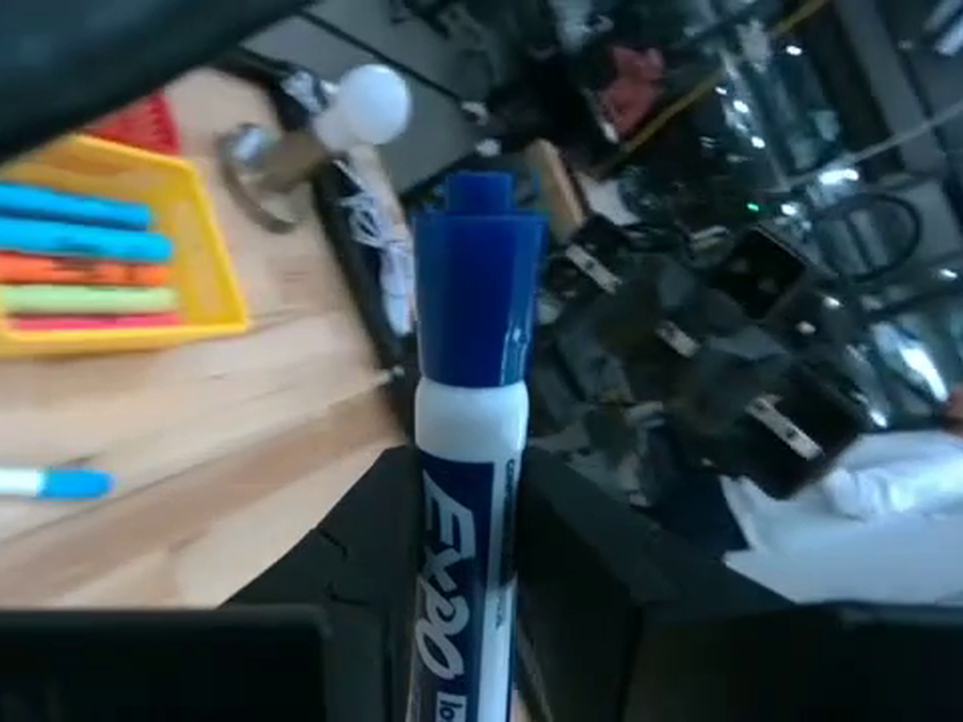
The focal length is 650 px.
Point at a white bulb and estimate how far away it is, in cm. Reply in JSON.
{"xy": [368, 117], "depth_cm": 49.7}
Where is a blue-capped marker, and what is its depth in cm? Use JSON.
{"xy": [65, 484], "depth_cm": 30.9}
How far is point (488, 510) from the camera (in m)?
0.092
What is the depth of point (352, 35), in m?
3.275
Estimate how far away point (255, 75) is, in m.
0.614
